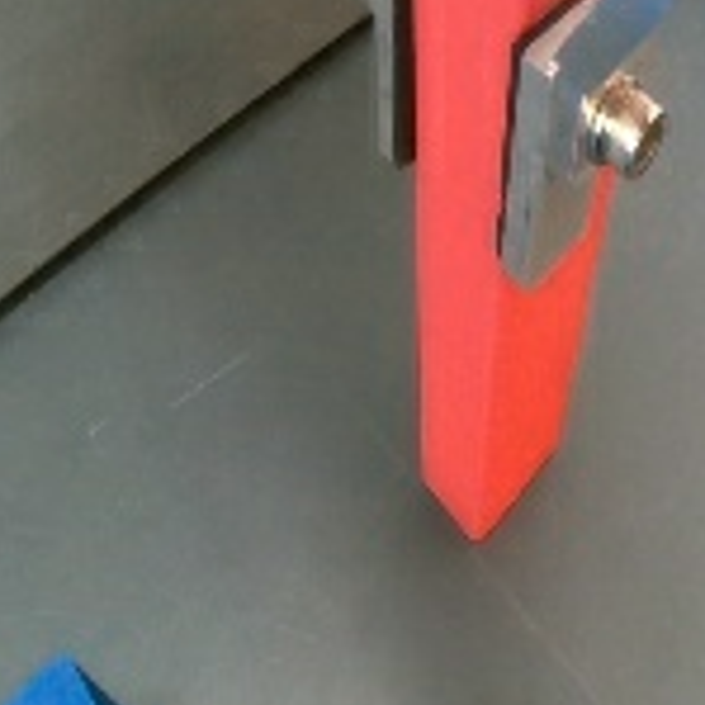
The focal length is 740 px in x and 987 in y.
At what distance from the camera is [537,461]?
233mm

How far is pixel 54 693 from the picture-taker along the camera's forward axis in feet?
0.559

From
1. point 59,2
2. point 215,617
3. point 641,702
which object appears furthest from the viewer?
point 59,2

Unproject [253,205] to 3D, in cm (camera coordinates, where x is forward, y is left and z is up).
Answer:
(29.5, 3.8, 4.3)

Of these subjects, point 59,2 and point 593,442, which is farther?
point 59,2

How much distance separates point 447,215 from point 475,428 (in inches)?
2.20

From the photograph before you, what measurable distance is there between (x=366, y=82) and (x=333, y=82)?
0.047ft

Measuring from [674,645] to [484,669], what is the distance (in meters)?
0.056

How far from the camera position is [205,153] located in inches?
12.11

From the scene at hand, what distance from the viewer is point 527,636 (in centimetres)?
21.6

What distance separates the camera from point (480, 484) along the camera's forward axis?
0.215 meters

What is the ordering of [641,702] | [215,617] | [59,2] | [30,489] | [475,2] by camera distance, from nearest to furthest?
[475,2] → [641,702] → [215,617] → [30,489] → [59,2]

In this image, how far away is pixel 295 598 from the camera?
226 millimetres

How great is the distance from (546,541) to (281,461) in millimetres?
87

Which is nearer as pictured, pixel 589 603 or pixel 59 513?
pixel 589 603

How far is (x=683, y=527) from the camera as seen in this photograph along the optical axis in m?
0.225

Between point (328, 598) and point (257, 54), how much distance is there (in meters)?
0.172

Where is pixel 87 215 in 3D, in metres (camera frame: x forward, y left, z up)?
(0.285, 0.097, 0.038)

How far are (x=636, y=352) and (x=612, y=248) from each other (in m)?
0.036

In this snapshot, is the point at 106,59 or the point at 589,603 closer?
the point at 589,603

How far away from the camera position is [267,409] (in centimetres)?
25.5

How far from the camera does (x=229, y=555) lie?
0.769 feet

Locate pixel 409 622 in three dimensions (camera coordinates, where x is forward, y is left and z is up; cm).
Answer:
(22.1, -1.7, -6.0)
